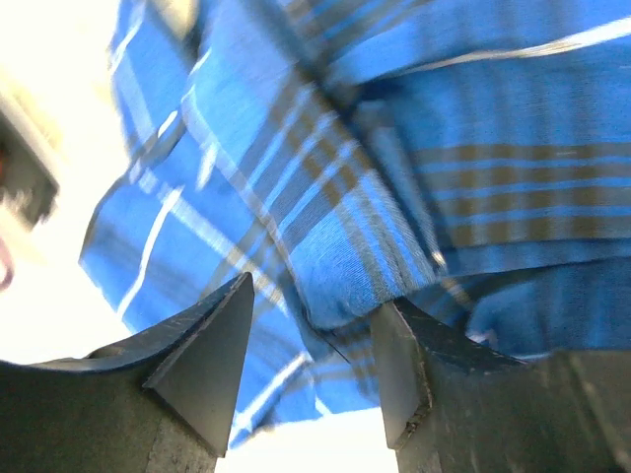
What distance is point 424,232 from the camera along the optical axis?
0.129 m

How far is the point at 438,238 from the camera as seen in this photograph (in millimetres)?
133

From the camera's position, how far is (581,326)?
0.123m

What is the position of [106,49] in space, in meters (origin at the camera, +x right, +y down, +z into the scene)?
(-0.140, -0.119, 0.247)

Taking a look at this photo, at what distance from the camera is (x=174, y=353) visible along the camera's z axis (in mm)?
76

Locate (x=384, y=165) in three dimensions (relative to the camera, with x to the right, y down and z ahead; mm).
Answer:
(21, -24, 133)

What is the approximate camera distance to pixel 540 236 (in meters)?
0.123

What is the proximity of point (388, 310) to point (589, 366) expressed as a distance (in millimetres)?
78

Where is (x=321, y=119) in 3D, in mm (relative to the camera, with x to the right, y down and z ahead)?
(-1, -40, 133)

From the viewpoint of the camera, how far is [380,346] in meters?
0.116

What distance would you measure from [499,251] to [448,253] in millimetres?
16

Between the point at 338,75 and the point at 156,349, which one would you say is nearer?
the point at 156,349

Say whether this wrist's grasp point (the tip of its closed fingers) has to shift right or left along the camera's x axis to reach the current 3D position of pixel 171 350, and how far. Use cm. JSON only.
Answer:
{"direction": "left", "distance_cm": 2.5}

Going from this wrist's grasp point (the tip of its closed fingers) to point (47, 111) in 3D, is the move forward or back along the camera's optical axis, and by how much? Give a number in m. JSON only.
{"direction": "forward", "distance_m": 0.153}

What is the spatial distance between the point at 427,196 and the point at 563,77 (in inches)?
2.06

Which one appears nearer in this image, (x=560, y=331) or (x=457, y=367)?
(x=457, y=367)

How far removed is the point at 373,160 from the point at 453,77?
1.46 inches

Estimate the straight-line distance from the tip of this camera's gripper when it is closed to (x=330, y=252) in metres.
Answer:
0.023

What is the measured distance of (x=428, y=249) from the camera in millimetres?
127

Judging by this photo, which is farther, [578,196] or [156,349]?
[578,196]

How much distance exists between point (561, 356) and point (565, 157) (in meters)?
0.105

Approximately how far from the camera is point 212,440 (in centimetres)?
9.6

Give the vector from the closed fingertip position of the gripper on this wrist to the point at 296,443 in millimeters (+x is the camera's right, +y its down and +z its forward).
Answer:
(-14, 133, 129)

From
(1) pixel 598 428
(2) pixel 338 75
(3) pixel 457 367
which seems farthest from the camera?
(2) pixel 338 75

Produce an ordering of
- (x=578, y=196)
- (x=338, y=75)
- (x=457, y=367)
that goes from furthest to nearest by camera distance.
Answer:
(x=338, y=75)
(x=578, y=196)
(x=457, y=367)

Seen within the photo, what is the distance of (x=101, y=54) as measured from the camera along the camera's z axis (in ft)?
0.826

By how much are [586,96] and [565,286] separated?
0.059 metres
